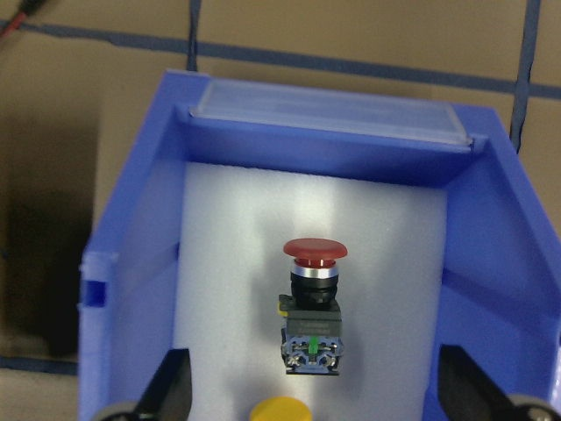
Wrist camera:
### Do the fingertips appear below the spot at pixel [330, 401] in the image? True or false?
False.

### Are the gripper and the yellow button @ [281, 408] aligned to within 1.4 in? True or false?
False.

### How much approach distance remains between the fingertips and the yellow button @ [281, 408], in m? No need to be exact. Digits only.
0.09

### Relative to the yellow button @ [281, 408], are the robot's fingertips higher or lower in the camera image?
Higher.

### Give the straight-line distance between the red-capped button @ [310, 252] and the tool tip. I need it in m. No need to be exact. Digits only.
0.08

